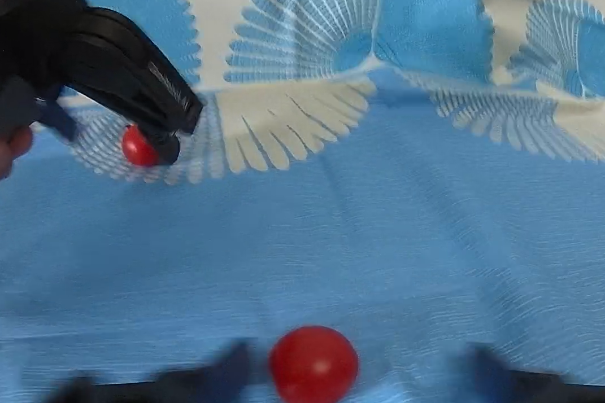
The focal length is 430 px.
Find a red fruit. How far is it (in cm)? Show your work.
Location: (311, 363)
Endpoints: (274, 381), (355, 353)
Span in pixels = sqrt((355 - 274)^2 + (381 - 353)^2) = 86 px
True span: about 2.8 cm
Distance from the camera = focal length * true span / span in pixels = 430 * 2.8 / 86 = 14.0 cm
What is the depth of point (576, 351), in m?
0.154
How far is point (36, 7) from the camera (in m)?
0.108
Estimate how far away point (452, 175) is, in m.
0.250
